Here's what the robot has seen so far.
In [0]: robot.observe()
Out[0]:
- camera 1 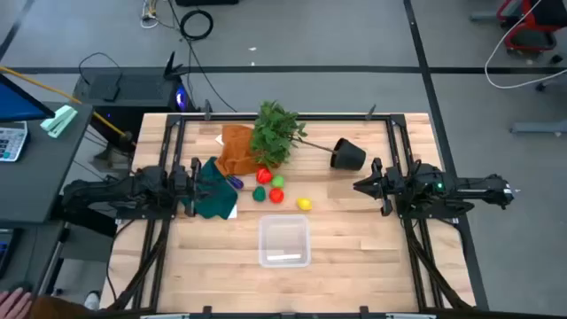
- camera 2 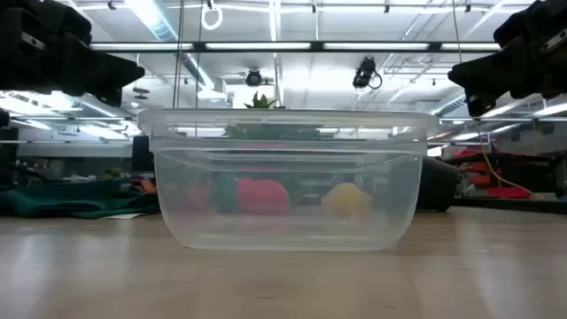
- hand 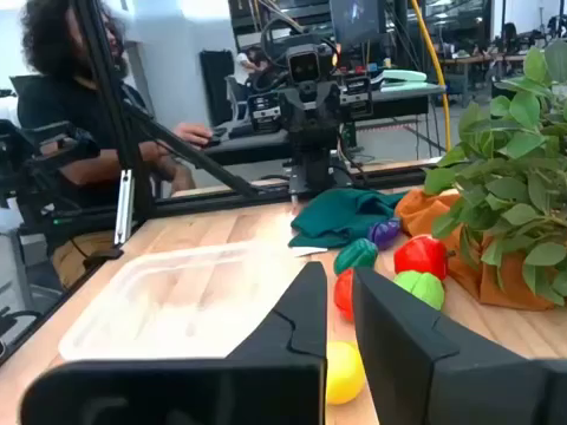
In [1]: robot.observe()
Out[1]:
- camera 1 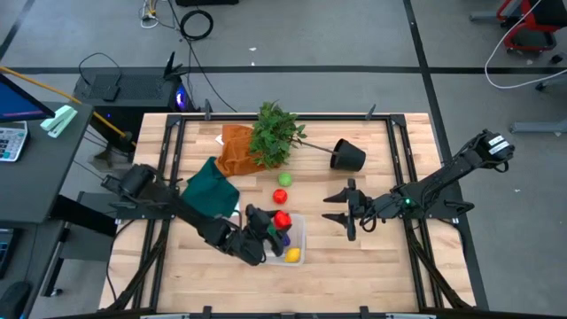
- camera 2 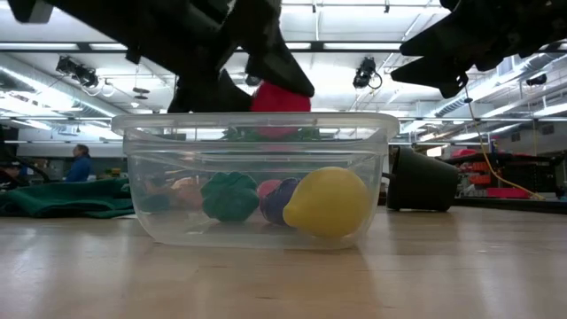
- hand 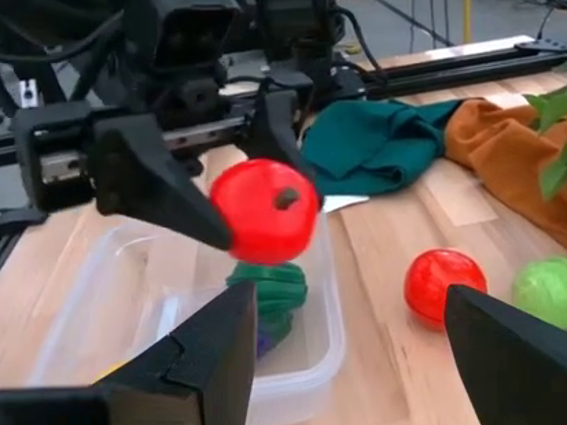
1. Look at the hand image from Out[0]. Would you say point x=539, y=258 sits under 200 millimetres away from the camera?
no
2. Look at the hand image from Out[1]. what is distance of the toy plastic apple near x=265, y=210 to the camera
216 millimetres
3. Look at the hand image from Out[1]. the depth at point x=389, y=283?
343 millimetres
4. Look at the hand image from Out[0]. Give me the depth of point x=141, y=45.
4117 millimetres
